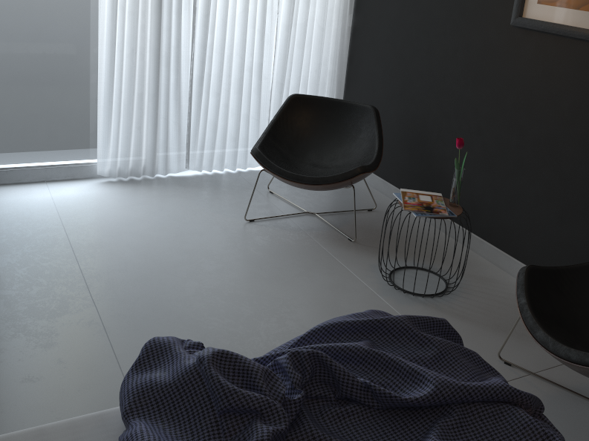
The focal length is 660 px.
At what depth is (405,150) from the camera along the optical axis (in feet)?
14.4

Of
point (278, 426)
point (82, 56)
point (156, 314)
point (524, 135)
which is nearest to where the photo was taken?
point (278, 426)

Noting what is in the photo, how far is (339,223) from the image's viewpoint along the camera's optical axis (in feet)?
13.5

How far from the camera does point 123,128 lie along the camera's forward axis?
435cm

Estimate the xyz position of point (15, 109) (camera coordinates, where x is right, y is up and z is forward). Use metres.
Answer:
(-1.74, 0.69, 4.10)

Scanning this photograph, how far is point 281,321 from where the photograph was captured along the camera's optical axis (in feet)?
9.94

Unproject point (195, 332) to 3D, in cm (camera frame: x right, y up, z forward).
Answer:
(-42, -47, 289)

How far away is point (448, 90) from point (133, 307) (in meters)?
2.22

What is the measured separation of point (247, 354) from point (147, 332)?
1.44 feet

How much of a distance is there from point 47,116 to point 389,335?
314cm

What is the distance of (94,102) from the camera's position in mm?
4299

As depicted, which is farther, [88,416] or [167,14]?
[167,14]

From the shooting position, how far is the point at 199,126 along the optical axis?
4561 mm

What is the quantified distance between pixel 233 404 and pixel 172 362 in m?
0.23

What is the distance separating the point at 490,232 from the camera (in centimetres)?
377

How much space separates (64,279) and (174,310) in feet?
1.93

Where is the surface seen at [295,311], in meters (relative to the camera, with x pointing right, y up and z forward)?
(0.00, -0.42, 3.12)

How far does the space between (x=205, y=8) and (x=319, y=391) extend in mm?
3189

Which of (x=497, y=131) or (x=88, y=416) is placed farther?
(x=497, y=131)

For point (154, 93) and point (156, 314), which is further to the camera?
point (154, 93)

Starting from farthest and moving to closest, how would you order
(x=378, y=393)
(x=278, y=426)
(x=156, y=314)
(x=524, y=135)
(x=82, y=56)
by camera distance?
(x=82, y=56)
(x=524, y=135)
(x=156, y=314)
(x=378, y=393)
(x=278, y=426)

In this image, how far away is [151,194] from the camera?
4278 mm

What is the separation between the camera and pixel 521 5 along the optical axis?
330 centimetres
